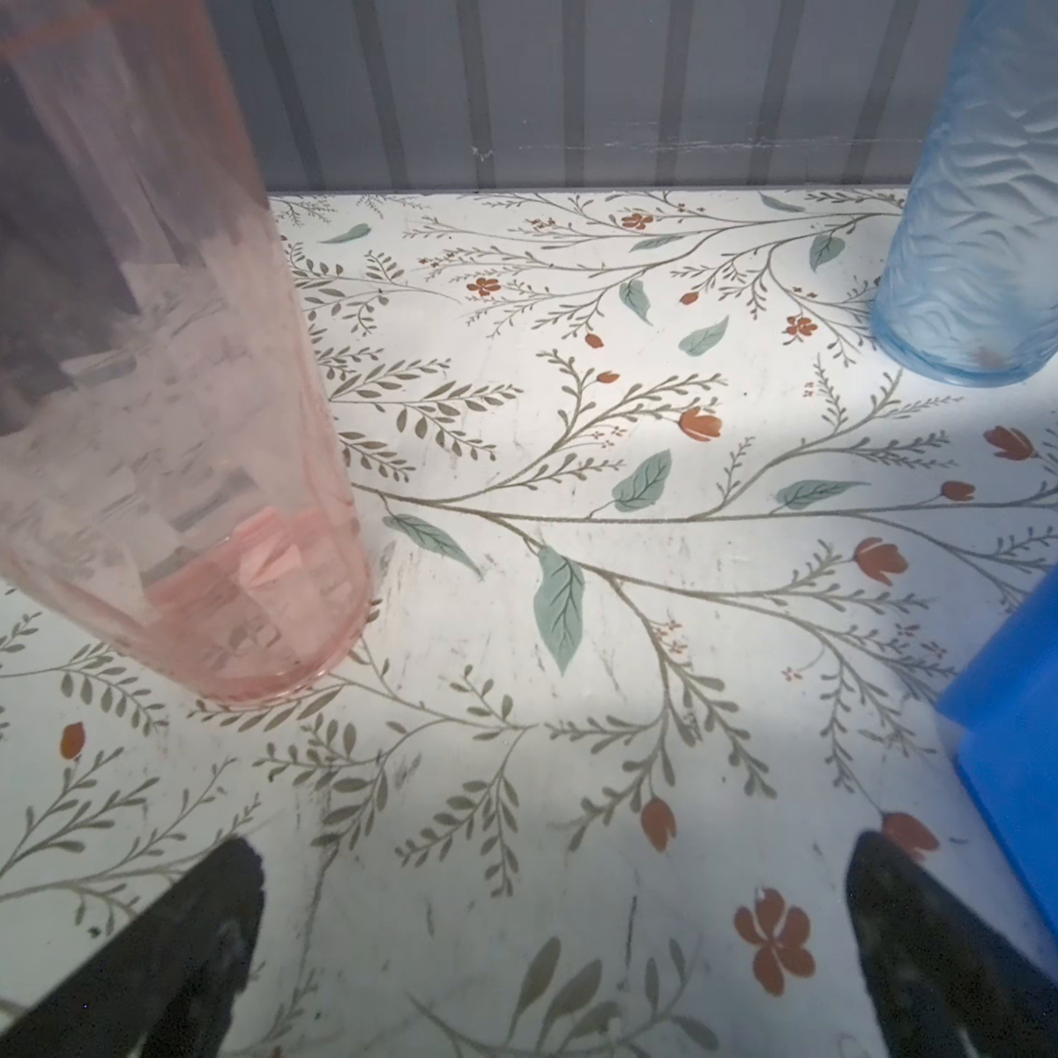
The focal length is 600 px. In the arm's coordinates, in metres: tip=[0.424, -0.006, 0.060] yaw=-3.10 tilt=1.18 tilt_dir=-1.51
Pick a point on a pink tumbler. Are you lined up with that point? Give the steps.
Pink tumbler: pixel (114, 413)
Spot straight below the gripper: (554, 929)
Offset right in the picture ≈ -0.061 m
Offset up in the picture ≈ 0.048 m
Picture right, in the arm's axes = (cos(yaw), sin(yaw)) = (cos(-3.10), sin(-3.10)) = (-0.999, -0.042)
Picture up, in the arm's axes = (-sin(yaw), cos(yaw)) = (0.042, -0.999)
Move = offset right · picture right + offset up · picture up = -0.061 · (-0.999, -0.042) + 0.048 · (0.042, -0.999) = (0.063, -0.045) m
New position = tip + move = (0.424, -0.006) + (0.063, -0.045) = (0.487, -0.051) m
Length of the move = √(0.063² + (-0.045)²) = 0.077 m
Lined up (within 0.02 m)? 0.077 ≥ 0.02, so no
